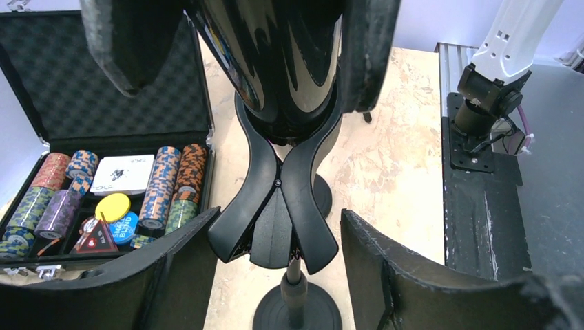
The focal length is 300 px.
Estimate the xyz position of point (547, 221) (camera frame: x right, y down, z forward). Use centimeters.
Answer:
(38.1, 8.1, 44.4)

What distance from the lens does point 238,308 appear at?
0.388 m

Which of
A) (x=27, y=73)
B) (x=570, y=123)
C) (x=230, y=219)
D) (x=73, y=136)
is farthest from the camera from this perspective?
(x=570, y=123)

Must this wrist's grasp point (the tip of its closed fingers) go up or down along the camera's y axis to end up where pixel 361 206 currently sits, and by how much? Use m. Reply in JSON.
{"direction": "down", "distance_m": 0.038}

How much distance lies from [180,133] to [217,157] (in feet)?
0.250

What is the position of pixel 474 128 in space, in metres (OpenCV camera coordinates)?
(0.316, -0.069, 0.520)

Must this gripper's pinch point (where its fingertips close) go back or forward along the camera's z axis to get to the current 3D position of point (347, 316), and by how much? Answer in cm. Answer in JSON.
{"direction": "forward", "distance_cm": 23.2}

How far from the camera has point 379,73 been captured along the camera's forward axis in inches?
2.03

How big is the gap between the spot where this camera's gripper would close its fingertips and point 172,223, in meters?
0.318

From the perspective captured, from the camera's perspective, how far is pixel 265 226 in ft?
0.409

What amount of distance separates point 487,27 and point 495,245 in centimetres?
53.1

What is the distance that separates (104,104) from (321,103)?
51.0 centimetres

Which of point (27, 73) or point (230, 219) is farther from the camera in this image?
point (27, 73)

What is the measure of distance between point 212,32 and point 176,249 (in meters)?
0.064

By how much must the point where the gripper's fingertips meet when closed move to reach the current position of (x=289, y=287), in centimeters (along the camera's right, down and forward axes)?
(0.2, 8.0, 10.8)

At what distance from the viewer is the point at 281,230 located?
124mm

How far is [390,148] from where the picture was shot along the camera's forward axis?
1.798ft

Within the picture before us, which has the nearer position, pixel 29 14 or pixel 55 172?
pixel 29 14

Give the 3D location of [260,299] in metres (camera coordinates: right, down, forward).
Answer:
(-0.048, 0.177, 0.395)

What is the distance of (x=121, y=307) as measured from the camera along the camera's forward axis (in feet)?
0.202

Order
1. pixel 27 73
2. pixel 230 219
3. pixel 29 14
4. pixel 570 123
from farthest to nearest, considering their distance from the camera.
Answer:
pixel 570 123, pixel 27 73, pixel 29 14, pixel 230 219

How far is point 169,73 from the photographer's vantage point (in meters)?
0.471

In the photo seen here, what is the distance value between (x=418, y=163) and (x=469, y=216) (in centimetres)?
12.1

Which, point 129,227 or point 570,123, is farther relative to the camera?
point 570,123

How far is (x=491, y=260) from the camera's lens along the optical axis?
1.353 ft

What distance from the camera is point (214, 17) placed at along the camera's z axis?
2.59 inches

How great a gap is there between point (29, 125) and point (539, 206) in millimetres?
865
